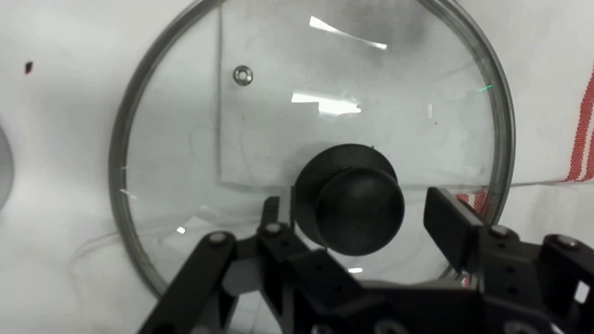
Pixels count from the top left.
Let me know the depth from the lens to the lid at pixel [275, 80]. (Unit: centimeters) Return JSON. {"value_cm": 20.3}
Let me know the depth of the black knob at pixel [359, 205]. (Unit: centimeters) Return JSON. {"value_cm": 16.9}
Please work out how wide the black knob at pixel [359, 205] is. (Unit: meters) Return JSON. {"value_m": 0.044}
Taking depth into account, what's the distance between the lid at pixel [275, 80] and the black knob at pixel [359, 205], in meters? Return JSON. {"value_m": 0.090}
